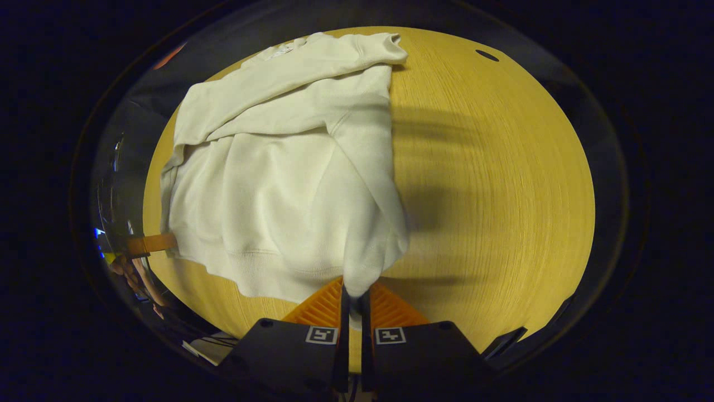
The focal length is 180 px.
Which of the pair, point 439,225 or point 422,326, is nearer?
point 422,326

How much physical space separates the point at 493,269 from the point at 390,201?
12.7 cm

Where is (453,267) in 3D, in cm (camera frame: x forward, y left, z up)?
(13.3, -8.3, -6.1)

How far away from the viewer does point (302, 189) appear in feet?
0.485

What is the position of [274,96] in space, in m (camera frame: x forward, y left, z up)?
(0.165, 0.105, 0.153)

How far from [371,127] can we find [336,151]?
4.0cm

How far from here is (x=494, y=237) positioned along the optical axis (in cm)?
12.9

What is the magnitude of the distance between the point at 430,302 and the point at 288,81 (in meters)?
0.317

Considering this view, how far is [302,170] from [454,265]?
0.542 ft

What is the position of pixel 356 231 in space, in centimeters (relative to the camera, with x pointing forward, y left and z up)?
(12.9, 0.2, -2.2)

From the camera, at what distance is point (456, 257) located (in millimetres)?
134

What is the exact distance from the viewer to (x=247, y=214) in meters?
0.146

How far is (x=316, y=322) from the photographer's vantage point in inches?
3.09

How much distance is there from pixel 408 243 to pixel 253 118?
0.727 ft

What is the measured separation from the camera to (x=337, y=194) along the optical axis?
5.45 inches

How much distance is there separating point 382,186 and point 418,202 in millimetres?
36

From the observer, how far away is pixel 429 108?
0.518ft

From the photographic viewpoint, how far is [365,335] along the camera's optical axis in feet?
0.224

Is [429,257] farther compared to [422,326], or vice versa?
[429,257]

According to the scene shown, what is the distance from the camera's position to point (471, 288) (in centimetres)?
12.6

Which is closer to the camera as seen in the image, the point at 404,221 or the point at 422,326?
the point at 422,326
